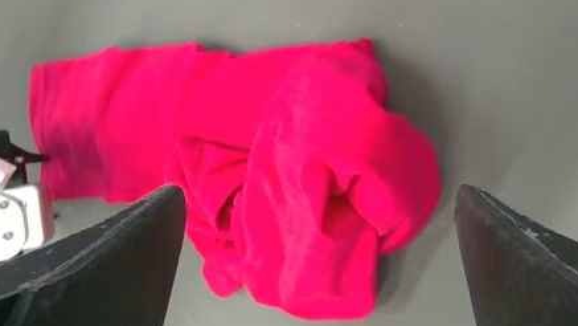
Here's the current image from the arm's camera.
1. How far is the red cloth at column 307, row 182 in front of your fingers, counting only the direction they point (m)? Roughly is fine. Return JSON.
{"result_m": 0.07}
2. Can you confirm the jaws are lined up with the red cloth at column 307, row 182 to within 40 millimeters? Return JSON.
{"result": false}
